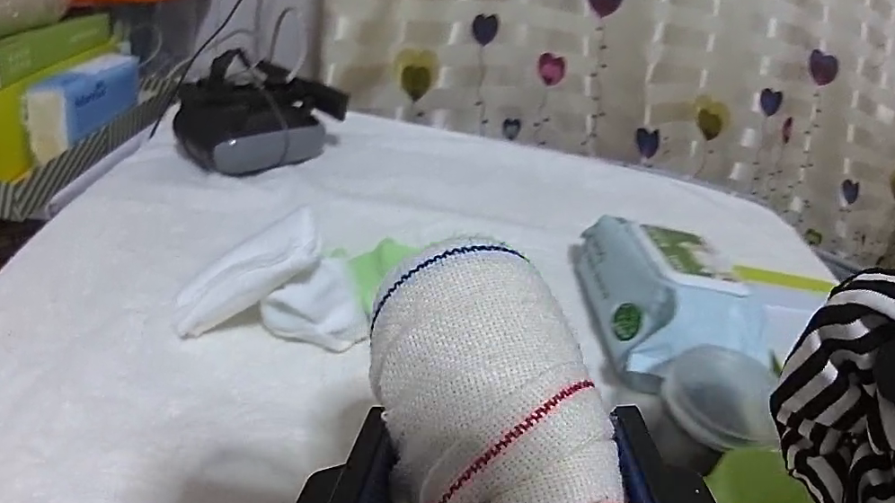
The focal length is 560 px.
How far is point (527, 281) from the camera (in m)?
0.117
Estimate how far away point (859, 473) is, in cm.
13.3
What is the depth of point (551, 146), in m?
0.847
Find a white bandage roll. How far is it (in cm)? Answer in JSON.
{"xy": [509, 475], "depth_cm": 8.7}
